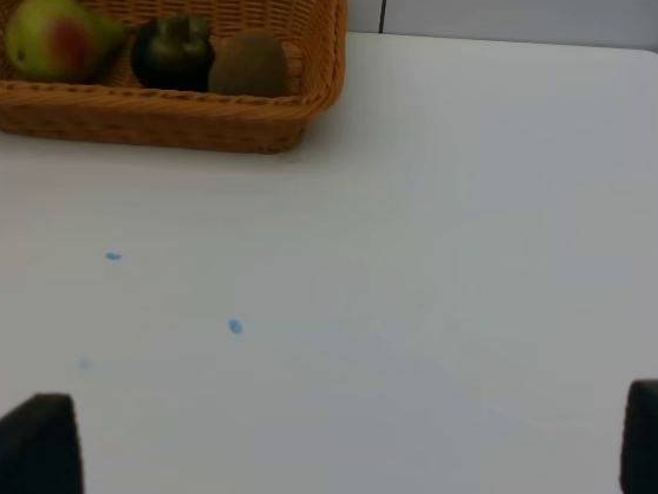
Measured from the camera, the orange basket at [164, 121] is 54 cm away.
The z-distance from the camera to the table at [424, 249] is 53 cm.
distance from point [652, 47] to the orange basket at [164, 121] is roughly 49 cm
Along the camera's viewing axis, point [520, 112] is 65 cm out.
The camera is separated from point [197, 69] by 57 cm.
